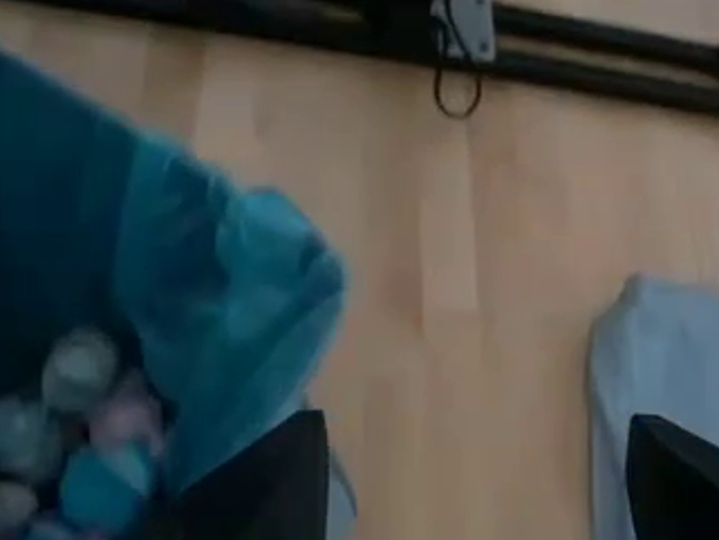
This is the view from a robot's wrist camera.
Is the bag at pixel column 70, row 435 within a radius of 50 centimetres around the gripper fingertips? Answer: Yes.
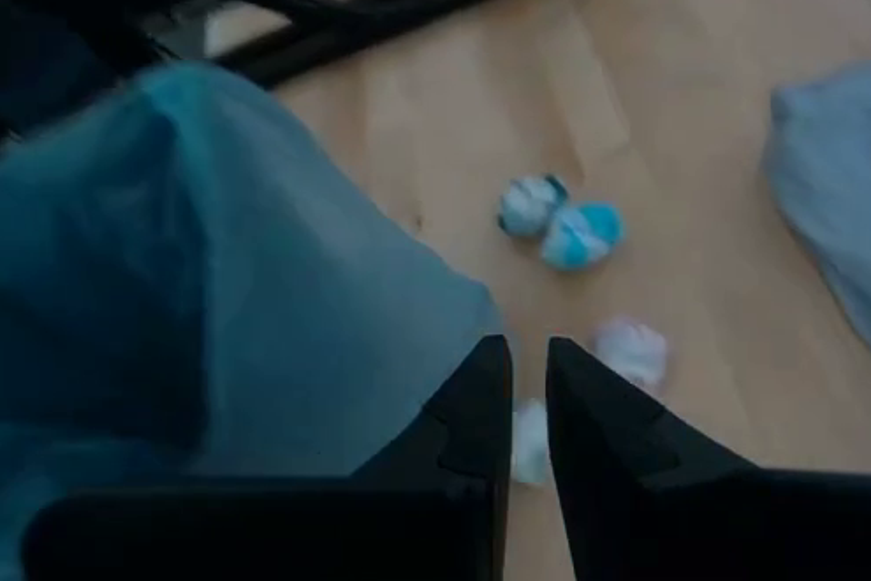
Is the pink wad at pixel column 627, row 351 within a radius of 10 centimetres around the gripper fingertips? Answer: No.
